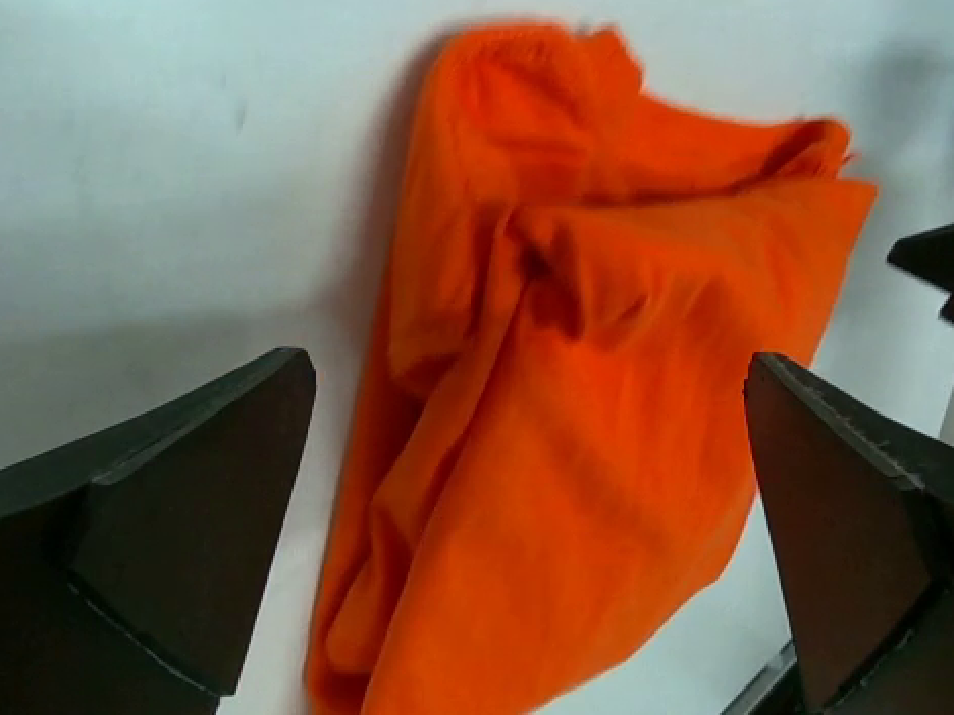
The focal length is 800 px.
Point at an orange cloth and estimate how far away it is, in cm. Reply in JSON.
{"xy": [602, 245], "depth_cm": 19.3}
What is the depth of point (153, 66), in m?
0.147
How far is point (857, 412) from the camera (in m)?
0.110
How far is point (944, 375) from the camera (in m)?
0.721
